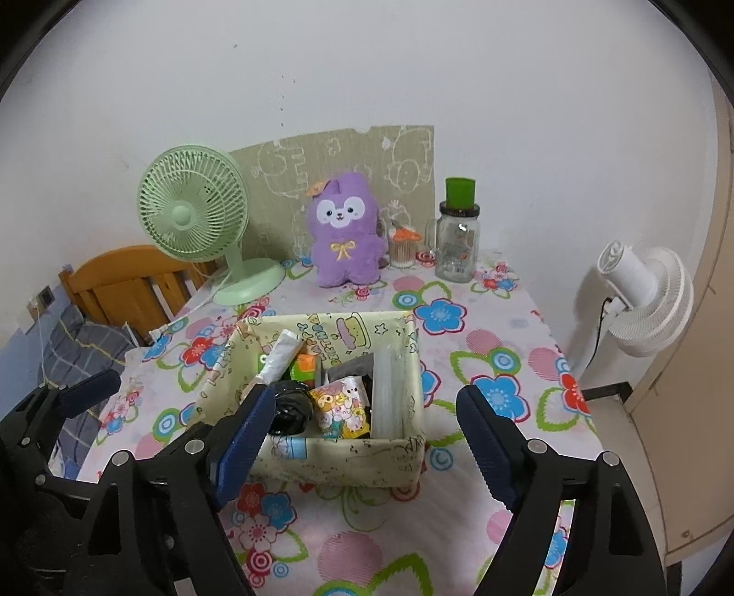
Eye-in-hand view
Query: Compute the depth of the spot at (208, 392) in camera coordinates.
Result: approx. 22.5 cm
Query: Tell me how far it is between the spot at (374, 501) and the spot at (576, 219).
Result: approx. 71.0 cm
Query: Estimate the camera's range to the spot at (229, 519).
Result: approx. 20.5 cm
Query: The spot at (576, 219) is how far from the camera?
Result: approx. 51.6 cm
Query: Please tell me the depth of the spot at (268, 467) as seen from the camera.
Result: approx. 20.9 cm
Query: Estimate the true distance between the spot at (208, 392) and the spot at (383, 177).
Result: approx. 49.7 cm
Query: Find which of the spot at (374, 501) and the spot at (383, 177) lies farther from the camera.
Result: the spot at (383, 177)
